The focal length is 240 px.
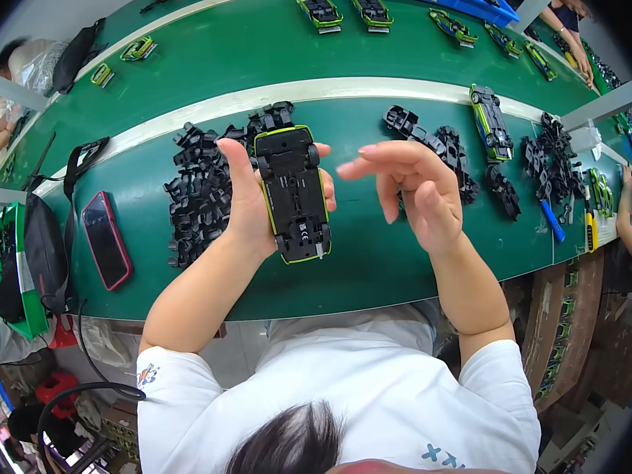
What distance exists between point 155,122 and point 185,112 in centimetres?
6.2

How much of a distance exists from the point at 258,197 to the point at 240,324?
0.98 meters

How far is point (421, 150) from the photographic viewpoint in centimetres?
15.4

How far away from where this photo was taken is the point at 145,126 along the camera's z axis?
1.007 feet

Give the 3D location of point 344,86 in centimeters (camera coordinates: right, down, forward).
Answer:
(4.5, -22.0, 30.5)

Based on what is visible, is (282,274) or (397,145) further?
(282,274)

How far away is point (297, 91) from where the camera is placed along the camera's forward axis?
0.31 meters

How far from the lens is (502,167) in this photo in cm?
30.4

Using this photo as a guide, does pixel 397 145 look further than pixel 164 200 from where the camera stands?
No

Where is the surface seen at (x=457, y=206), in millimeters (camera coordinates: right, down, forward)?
(115, -25, 173)

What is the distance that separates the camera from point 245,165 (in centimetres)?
18.3

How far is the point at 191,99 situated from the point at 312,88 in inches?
7.88

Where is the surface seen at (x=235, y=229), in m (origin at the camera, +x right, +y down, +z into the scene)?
(-0.073, -0.007, 0.213)

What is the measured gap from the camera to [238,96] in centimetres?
30.8

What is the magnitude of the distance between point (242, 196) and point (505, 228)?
39.1cm

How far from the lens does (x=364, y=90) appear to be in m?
0.31

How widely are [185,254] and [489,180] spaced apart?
1.529ft

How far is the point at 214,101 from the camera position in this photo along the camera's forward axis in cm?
30.5

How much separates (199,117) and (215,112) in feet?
0.09

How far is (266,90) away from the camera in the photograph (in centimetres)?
30.8
